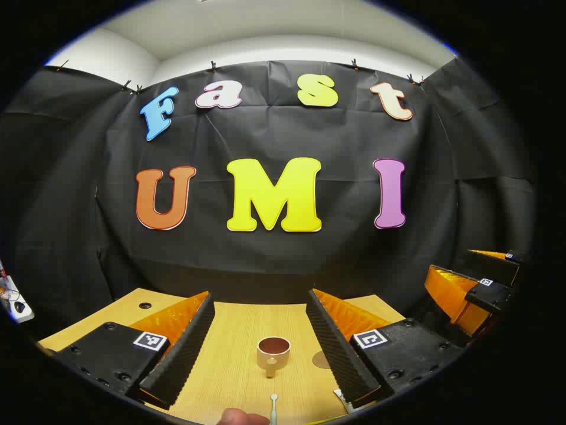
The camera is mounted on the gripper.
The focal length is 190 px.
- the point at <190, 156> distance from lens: 64.4 cm.
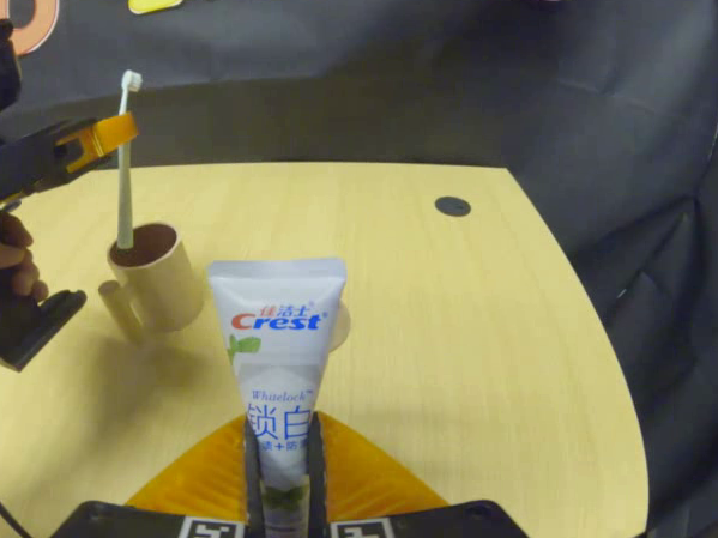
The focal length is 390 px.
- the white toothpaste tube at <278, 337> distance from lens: 10.0 cm.
